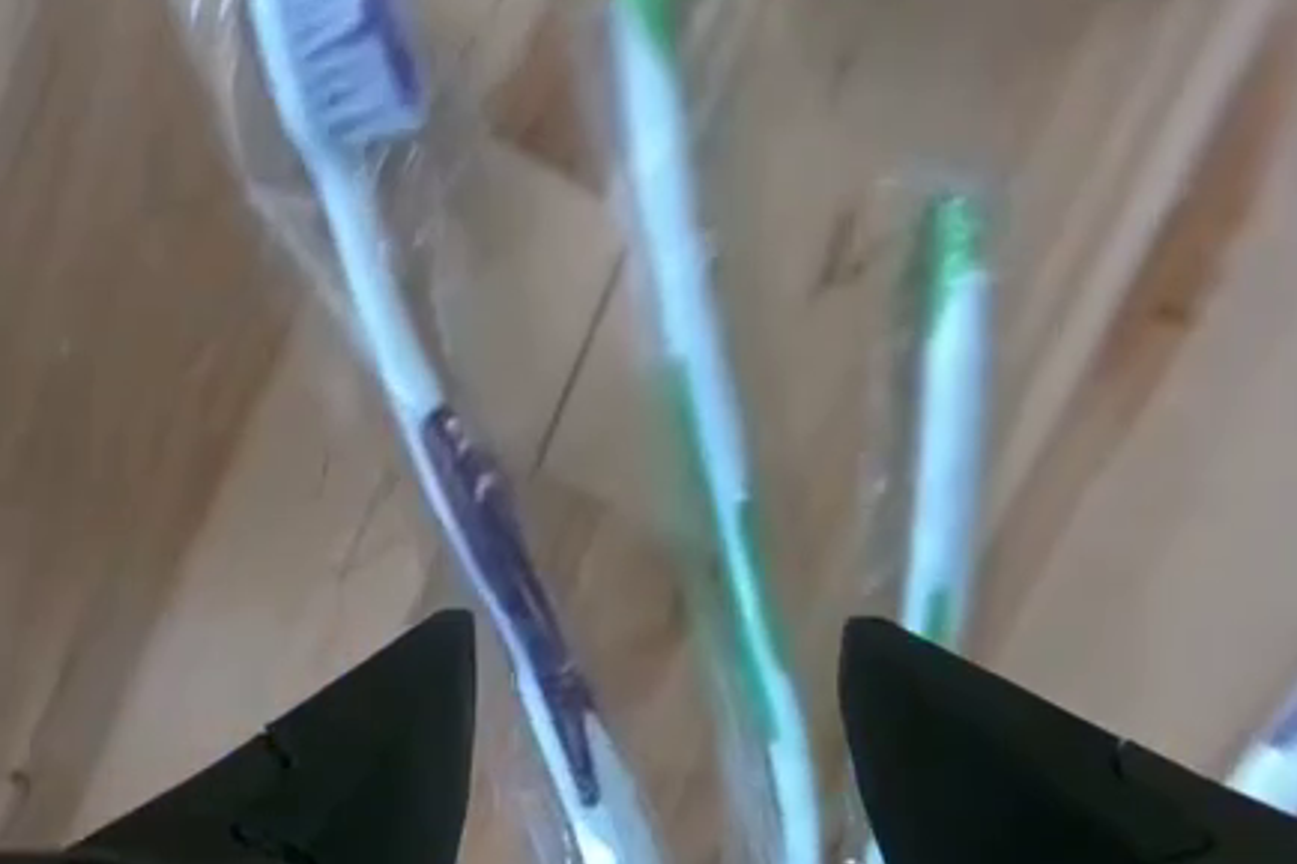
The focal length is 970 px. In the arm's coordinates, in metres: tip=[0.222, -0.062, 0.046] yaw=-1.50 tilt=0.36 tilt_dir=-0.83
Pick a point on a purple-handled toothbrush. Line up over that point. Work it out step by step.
Purple-handled toothbrush: at (443, 467)
Going straight down, the gripper lands at: (555, 590)
Error right in the picture ~ -0.017 m
Error up in the picture ~ 0.020 m
Picture right, in the arm's axes = (cos(yaw), sin(yaw)) = (cos(-1.50), sin(-1.50)) = (0.071, -0.997)
Picture up, in the arm's axes = (-sin(yaw), cos(yaw)) = (0.997, 0.071)
Move = error right * picture right + error up * picture up = -0.017 * (0.071, -0.997) + 0.020 * (0.997, 0.071) = (0.019, 0.018) m
New position = tip + move = (0.222, -0.062) + (0.019, 0.018) = (0.241, -0.044) m
Distance to move = sqrt(0.019**2 + 0.018**2) = 0.026 m
Lined up to begin with (within 0.02 m)? 0.026 >= 0.02, so no
